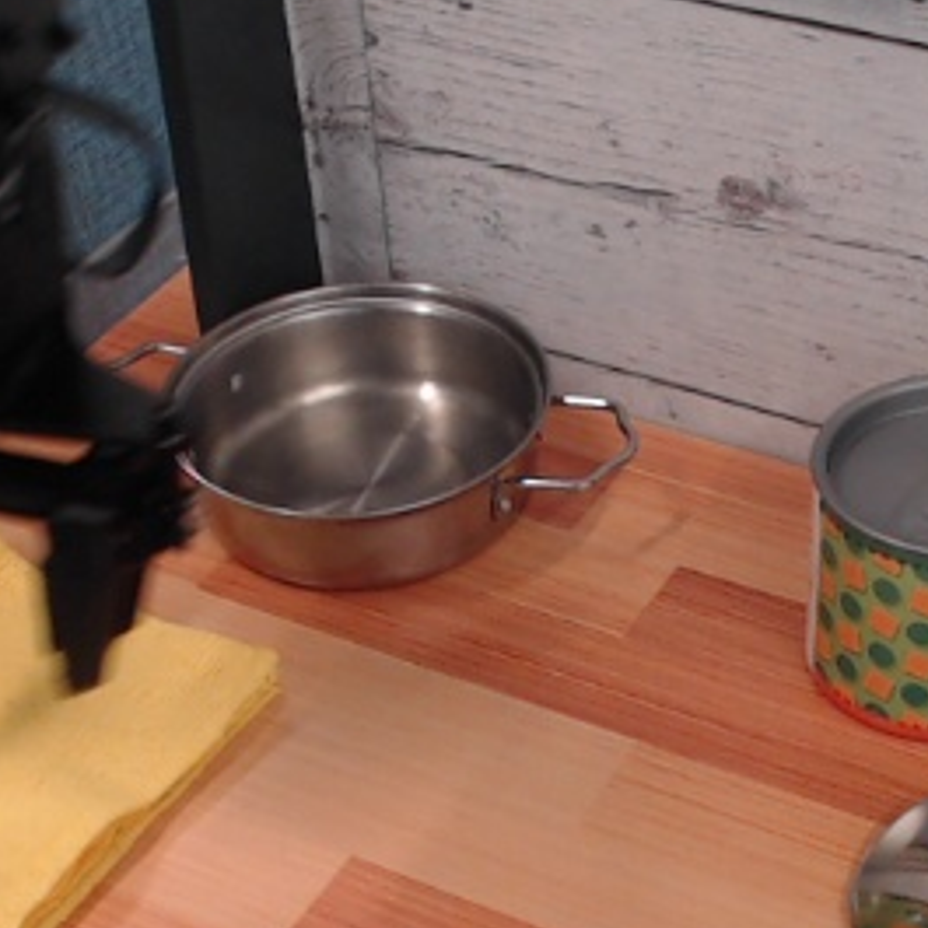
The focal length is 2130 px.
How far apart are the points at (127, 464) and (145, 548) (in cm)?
3.4
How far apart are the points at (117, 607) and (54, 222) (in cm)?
7.5
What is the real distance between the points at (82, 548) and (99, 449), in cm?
1.9
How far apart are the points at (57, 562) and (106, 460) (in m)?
0.02
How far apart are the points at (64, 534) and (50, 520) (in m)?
0.004
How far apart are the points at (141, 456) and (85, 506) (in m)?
0.02
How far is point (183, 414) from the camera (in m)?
0.41
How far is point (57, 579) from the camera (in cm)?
42.0
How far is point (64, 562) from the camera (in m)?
0.42
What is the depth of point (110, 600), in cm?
42.3
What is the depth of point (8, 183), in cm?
37.4
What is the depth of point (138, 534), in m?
0.42
